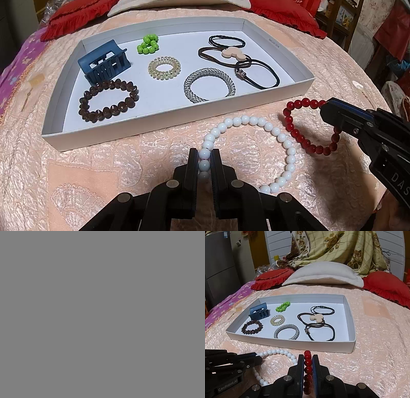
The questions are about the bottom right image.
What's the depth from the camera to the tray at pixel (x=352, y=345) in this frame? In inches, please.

6.3 in

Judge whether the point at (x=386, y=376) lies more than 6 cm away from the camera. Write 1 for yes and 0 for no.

1

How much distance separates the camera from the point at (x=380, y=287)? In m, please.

0.404 m

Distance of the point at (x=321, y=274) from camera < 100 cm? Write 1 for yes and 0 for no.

1

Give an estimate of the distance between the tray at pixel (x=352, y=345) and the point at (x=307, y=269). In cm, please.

49.3 cm

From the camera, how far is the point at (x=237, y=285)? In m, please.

1.326 m

